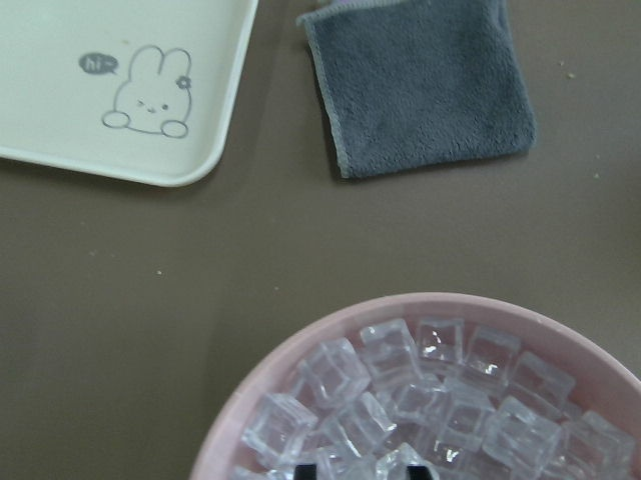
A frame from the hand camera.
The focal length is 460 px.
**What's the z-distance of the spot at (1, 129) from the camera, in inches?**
12.5 in.

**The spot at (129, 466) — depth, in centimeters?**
27.2 cm.

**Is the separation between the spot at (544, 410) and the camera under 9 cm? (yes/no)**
No.

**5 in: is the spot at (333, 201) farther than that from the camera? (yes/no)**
Yes.

